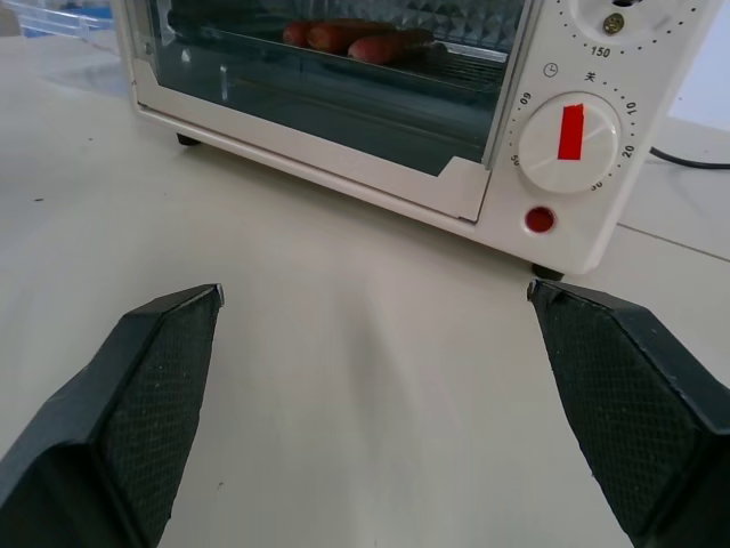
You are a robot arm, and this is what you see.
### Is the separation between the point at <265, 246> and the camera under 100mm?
No

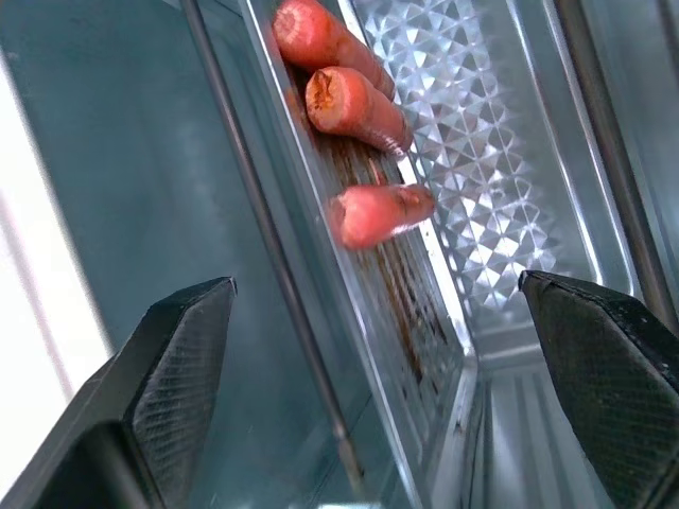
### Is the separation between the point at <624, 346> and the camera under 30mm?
No

